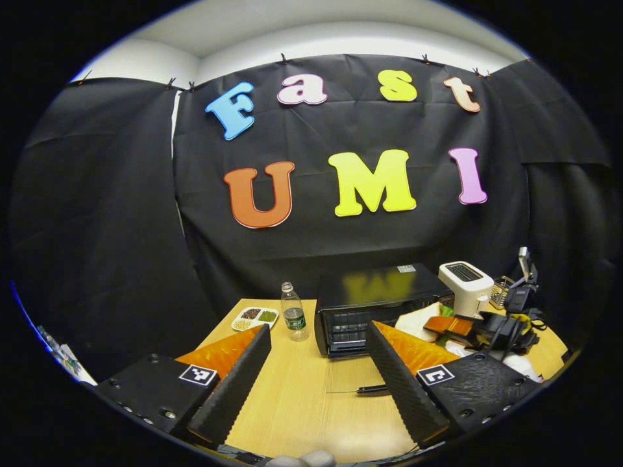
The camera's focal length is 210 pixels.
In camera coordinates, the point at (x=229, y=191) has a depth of 81.1 cm.
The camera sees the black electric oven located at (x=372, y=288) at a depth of 46.2 cm.
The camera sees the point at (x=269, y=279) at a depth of 84.9 cm.
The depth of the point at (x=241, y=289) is 89.2 cm.
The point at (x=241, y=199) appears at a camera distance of 80.8 cm.
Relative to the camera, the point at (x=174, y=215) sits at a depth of 76.2 cm.
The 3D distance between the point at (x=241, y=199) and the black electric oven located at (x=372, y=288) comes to 63.3 cm.
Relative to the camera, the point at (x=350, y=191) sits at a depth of 78.0 cm.
